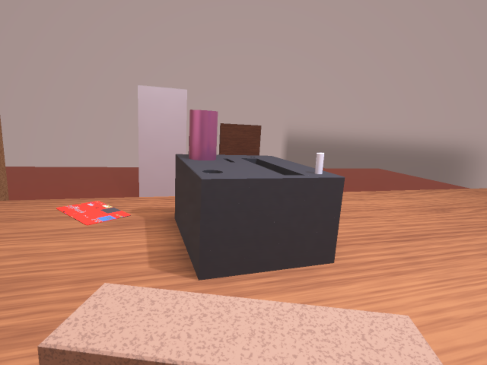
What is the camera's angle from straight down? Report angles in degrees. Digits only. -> 79
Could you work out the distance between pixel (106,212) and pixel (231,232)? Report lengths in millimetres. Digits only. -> 215
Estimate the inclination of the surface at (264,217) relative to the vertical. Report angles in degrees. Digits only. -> 0
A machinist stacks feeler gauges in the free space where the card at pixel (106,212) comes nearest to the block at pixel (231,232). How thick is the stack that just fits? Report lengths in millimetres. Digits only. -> 55
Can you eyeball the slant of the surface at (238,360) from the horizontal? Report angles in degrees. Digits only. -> 0
